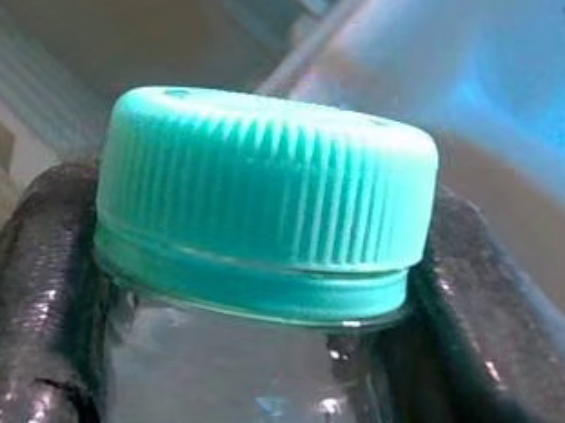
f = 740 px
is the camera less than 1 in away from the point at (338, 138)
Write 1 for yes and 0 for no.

0

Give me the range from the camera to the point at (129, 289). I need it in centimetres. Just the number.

6.7

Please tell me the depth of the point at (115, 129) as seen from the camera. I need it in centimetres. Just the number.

6.8

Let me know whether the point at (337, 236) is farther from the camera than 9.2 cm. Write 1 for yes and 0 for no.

0

